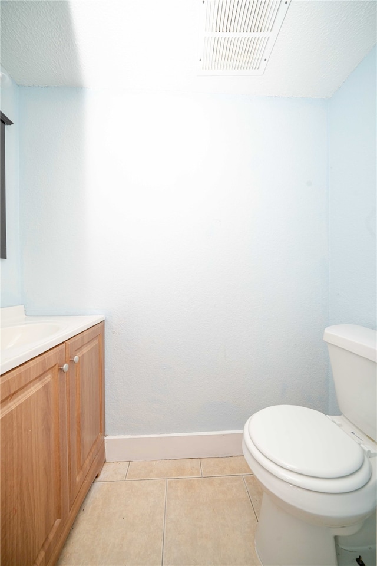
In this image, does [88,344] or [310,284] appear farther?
[310,284]

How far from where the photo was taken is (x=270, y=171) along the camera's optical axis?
59.1 inches

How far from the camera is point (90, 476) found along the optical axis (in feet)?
3.88

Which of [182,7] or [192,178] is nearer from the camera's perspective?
[182,7]

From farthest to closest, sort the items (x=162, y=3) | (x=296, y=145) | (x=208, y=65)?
1. (x=296, y=145)
2. (x=208, y=65)
3. (x=162, y=3)

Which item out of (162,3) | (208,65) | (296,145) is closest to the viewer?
(162,3)

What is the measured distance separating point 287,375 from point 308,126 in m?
1.54

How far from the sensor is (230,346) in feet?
4.90

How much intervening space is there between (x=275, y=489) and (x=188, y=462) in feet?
2.70

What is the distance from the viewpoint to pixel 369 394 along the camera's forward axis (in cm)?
95

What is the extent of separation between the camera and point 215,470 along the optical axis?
137 centimetres

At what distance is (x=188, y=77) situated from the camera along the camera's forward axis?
4.44 ft

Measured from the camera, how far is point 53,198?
1.43 meters

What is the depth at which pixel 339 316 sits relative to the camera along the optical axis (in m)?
1.45

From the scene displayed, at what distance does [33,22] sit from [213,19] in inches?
30.8

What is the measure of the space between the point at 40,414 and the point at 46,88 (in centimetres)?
169

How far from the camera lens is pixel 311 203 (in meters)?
1.52

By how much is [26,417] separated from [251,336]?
1173mm

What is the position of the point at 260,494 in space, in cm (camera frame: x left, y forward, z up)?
(-35, 121, -104)

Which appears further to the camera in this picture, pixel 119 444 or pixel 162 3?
pixel 119 444

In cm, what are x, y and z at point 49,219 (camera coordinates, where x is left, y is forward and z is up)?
(80, 143, 37)

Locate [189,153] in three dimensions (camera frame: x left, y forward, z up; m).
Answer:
(-0.01, 1.47, 0.77)

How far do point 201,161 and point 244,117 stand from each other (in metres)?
0.38
